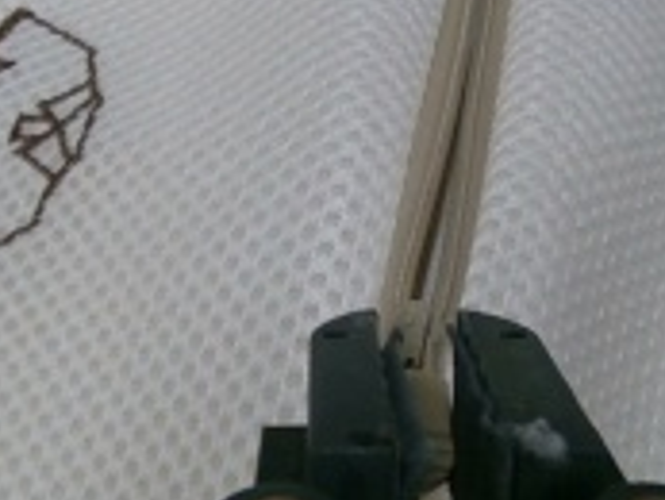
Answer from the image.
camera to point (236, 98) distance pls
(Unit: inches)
7.2 in
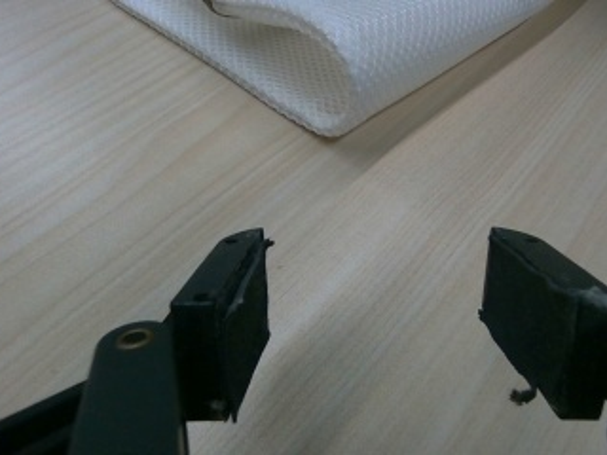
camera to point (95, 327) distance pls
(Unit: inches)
5.7 in
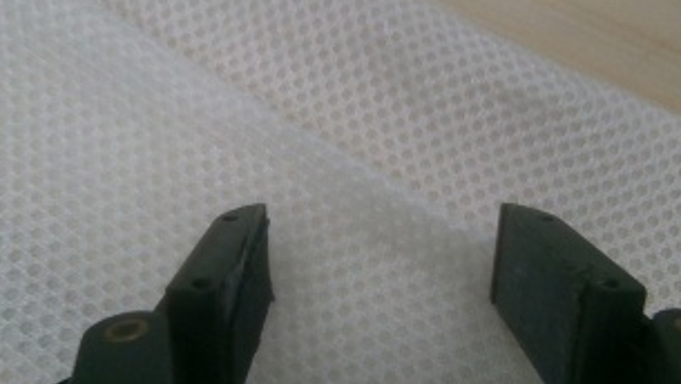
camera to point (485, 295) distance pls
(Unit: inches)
4.0 in
